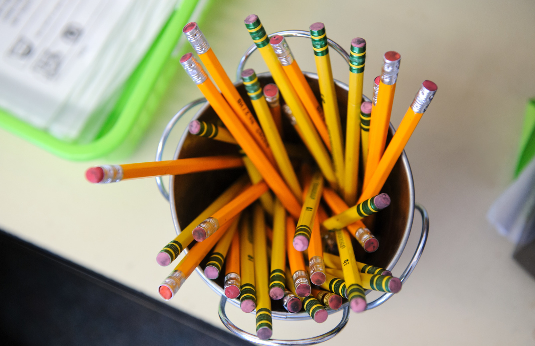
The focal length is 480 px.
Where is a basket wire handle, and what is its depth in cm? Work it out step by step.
Pixel: (287, 35)
Edge pixels: (241, 58), (341, 46)
Span in pixels = √((341 - 241)² + (58 - 46)²) = 101 px
Actual span ≈ 5.2 cm
Depth = focal length × actual span / span in pixels = 480 × 5.2 / 101 = 24.7 cm
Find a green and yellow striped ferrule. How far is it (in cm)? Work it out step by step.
Pixel: (357, 55)
Edge pixels: (356, 73), (359, 37)
Span in pixels = √((359 - 356)² + (73 - 37)²) = 36 px
Actual span ≈ 1.5 cm
Depth = focal length × actual span / span in pixels = 480 × 1.5 / 36 = 20.0 cm
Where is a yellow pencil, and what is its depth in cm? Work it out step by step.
Pixel: (292, 99)
Edge pixels: (249, 16), (335, 186)
Span in pixels = √((335 - 249)² + (186 - 16)²) = 191 px
Actual span ≈ 9.2 cm
Depth = focal length × actual span / span in pixels = 480 × 9.2 / 191 = 23.1 cm
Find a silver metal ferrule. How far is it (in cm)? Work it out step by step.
Pixel: (197, 40)
Edge pixels: (191, 29), (205, 52)
Span in pixels = √((205 - 191)² + (52 - 29)²) = 27 px
Actual span ≈ 1.1 cm
Depth = focal length × actual span / span in pixels = 480 × 1.1 / 27 = 19.6 cm
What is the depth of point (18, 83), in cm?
32.4
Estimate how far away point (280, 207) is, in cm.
26.1
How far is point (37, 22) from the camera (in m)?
0.33
